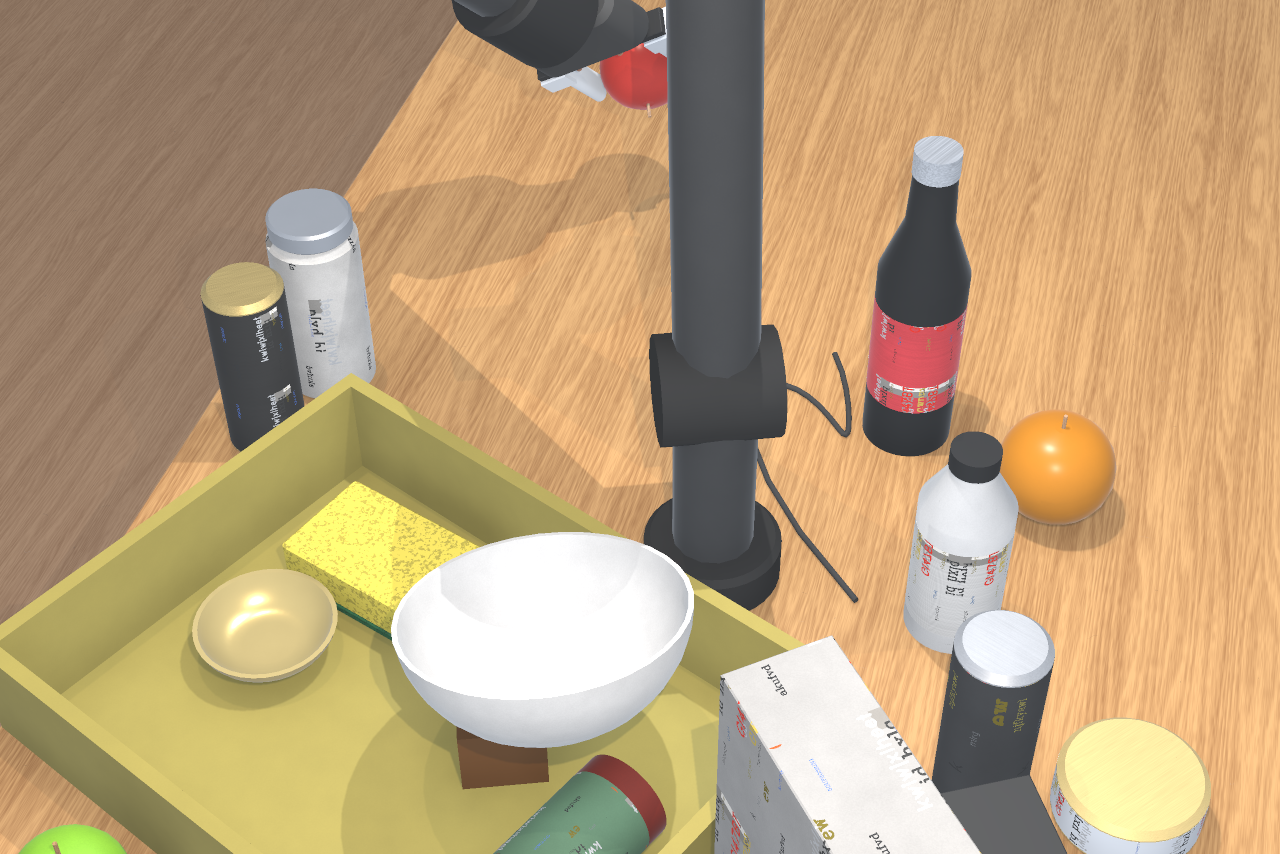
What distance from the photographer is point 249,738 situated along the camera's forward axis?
1146 mm

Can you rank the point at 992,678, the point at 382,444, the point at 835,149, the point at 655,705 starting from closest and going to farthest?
the point at 992,678 < the point at 655,705 < the point at 382,444 < the point at 835,149

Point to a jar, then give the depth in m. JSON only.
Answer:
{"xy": [322, 286], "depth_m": 1.288}

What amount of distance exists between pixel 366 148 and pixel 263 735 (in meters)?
1.763

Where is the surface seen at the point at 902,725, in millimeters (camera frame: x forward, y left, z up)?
(1153, -156, -177)

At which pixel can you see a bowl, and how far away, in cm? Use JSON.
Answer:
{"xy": [545, 636], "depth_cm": 113.2}

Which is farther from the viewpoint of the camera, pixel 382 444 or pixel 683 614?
pixel 382 444

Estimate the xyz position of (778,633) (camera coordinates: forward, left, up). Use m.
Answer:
(1.108, -0.079, -0.118)

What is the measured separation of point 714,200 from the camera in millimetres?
1038

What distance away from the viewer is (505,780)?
3.663 ft

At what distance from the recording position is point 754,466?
1.168 m

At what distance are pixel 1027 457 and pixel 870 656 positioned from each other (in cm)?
16.5

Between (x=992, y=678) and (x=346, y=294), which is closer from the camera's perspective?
(x=992, y=678)

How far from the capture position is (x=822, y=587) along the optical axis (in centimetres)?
123.3

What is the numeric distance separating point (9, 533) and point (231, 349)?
111.5 centimetres

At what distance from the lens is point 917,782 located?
33.86 inches

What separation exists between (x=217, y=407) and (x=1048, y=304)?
60.7 centimetres

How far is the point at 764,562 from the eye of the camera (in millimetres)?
1202

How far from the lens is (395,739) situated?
1144 millimetres
